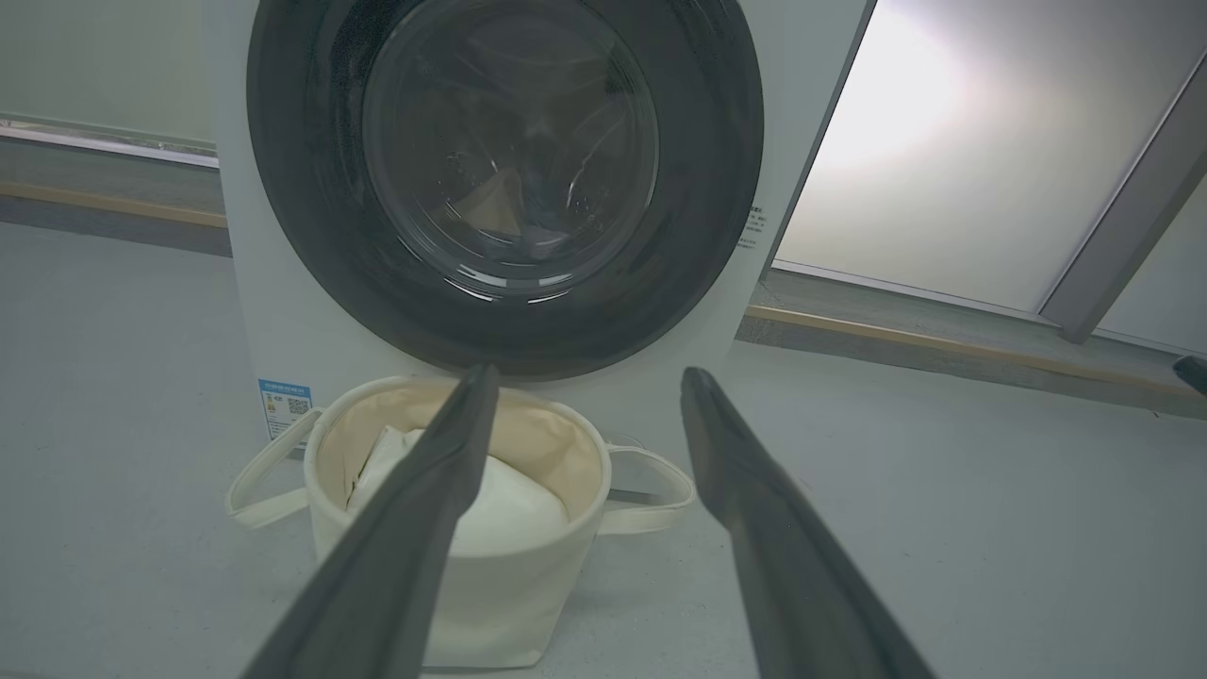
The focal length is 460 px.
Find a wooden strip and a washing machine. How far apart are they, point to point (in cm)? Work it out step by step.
Wooden strip: at (148, 208), depth ≈ 111.6 cm
Washing machine: at (538, 224), depth ≈ 62.6 cm
Difference across the image ≈ 106.7 cm
Depth difference = 111.6 - 62.6 = 49.0 cm
Distance = √(difference across the image² + depth difference²) = √(106.7² + 49.0²) = 117.4 cm
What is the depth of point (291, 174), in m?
0.429
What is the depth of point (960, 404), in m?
1.262
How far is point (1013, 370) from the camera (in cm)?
142.0
